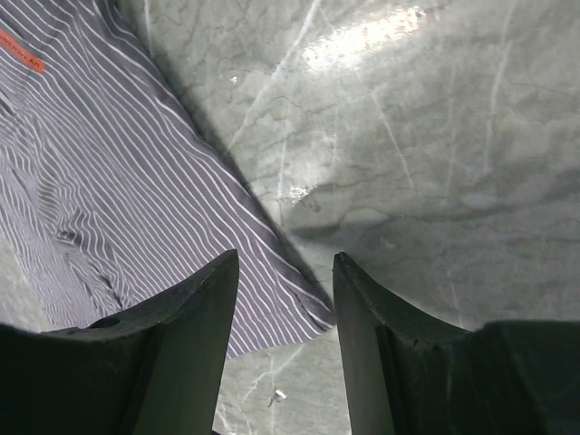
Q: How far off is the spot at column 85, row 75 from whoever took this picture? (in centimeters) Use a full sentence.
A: In camera coordinates, the spot at column 85, row 75 has a depth of 19.5 cm.
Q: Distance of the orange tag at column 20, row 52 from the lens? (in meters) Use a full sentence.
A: The distance from the camera to the orange tag at column 20, row 52 is 0.218 m.
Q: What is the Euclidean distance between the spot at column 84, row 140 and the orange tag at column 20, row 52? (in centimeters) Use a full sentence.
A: Measured in 3D, the distance from the spot at column 84, row 140 to the orange tag at column 20, row 52 is 6.6 cm.
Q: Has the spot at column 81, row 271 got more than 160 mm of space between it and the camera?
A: yes
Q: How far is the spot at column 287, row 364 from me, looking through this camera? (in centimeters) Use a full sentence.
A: Along the camera's viewing axis, the spot at column 287, row 364 is 20.1 cm out.
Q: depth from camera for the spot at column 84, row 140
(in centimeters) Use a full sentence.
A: From the viewpoint of this photo, the spot at column 84, row 140 is 22.1 cm away.
